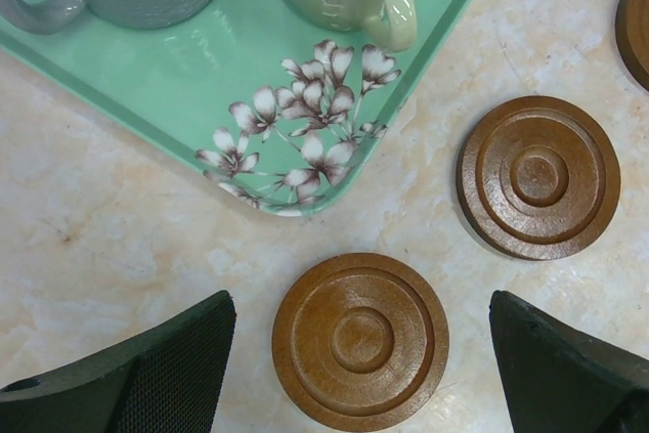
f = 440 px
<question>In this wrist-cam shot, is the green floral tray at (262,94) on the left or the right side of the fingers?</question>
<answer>left</answer>
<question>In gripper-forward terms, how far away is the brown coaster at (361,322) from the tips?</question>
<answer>60 mm</answer>
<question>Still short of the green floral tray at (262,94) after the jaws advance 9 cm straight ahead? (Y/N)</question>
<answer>Y</answer>
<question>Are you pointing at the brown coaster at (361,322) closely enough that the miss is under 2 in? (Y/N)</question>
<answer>N</answer>
